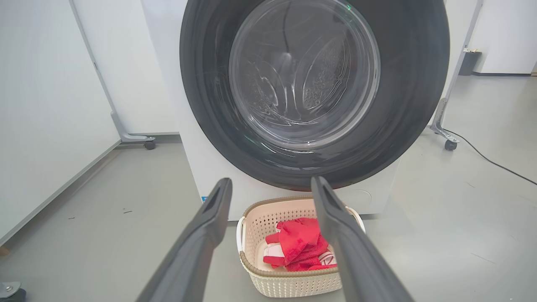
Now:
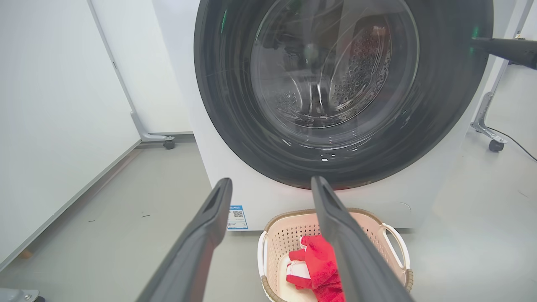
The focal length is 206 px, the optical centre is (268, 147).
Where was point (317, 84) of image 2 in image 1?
[291, 88]
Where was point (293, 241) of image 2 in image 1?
[270, 228]
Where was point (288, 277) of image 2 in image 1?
[264, 258]
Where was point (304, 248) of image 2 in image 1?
[279, 231]
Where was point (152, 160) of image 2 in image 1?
[132, 161]
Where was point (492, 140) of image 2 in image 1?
[447, 140]
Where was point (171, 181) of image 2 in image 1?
[152, 180]
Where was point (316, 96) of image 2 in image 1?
[290, 100]
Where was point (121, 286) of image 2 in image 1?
[105, 278]
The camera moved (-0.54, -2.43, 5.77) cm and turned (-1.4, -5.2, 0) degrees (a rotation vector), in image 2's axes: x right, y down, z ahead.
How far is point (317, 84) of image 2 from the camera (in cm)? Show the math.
In image 1: (291, 88)
Lens distortion: small
Corrected for the turn = (291, 88) rotated by (1.4, 5.2, 0) degrees = (310, 82)
Shift in x = 310 - 317 = -7 px, too small to triangulate
Depth by eye ≈ 41.7 cm
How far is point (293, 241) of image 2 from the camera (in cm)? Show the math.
In image 1: (270, 228)
Lens distortion: small
Corrected for the turn = (270, 228) rotated by (1.4, 5.2, 0) degrees = (289, 223)
Shift in y = 223 - 241 = -18 px
Pixels from centre = 223 - 147 = 76 px
Depth = (focal length × move down - pixels from centre × move ahead) / shift = (206 × (-2.43) - 76 × 5.77) / (-18) = (-500.58 - 438.52) / (-18) = -939.1 / (-18) = 52.2 cm
